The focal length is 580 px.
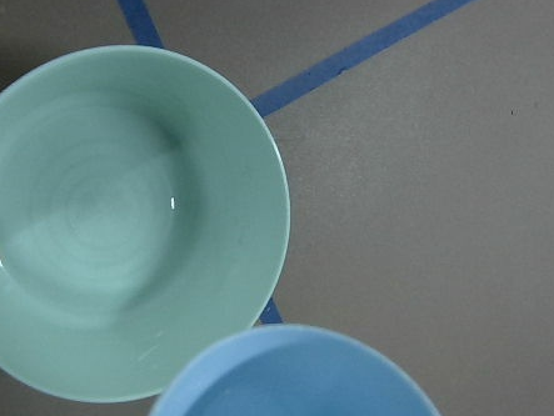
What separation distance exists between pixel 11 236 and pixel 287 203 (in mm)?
102

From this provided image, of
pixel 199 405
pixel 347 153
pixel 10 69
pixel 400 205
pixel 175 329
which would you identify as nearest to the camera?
pixel 199 405

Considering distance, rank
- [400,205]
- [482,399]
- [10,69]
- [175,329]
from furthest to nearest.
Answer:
[482,399], [400,205], [175,329], [10,69]

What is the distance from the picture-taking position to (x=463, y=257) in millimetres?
333

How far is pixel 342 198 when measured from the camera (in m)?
0.28

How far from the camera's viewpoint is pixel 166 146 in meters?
0.23

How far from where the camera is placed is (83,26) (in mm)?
212

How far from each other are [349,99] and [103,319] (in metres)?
0.15

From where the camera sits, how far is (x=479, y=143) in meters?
0.33

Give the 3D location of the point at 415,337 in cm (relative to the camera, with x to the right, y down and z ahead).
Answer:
(7.6, 7.1, 32.3)

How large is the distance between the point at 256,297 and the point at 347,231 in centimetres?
8.4

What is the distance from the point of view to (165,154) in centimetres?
23.1

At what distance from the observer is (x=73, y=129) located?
211 mm

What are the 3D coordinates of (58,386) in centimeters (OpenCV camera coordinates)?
(-7.2, 5.9, 18.5)

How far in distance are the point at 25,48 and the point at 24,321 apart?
0.10 m

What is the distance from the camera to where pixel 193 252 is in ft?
0.79

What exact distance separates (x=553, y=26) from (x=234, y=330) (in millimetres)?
262

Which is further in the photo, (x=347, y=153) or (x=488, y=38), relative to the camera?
(x=488, y=38)

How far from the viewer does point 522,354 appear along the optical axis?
370 mm

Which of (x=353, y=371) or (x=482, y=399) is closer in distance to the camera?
(x=353, y=371)

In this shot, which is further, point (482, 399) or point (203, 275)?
point (482, 399)

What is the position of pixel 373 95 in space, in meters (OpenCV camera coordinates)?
(0.046, -0.055, 0.286)

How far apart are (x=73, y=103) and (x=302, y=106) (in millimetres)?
105
